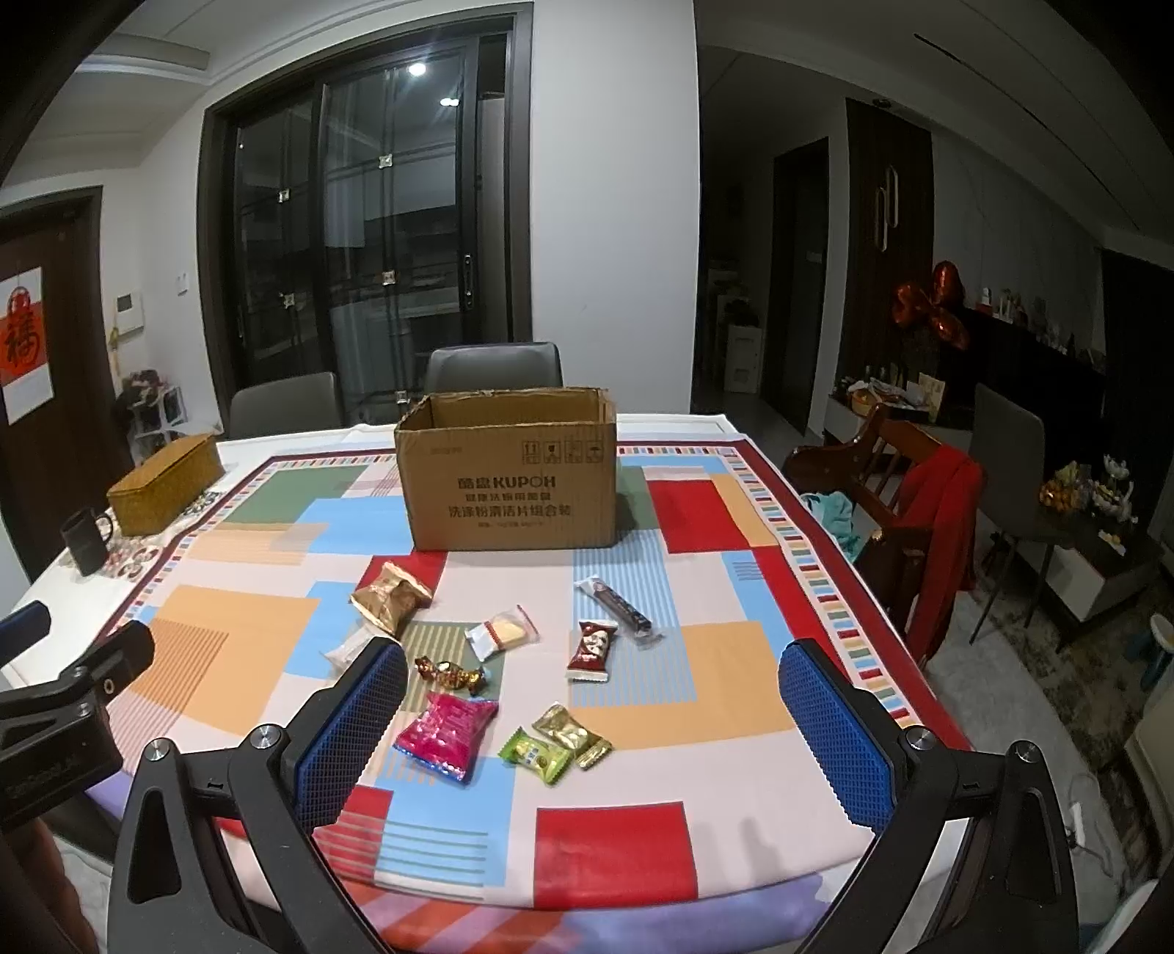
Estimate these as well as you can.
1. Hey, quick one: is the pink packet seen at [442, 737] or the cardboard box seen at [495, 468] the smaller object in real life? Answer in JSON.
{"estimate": "pink packet"}
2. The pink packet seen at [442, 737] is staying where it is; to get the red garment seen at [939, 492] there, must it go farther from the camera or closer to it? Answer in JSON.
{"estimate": "closer"}
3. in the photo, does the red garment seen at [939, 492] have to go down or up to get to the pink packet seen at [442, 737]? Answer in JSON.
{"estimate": "down"}
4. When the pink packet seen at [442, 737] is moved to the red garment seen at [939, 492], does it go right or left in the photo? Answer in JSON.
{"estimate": "right"}
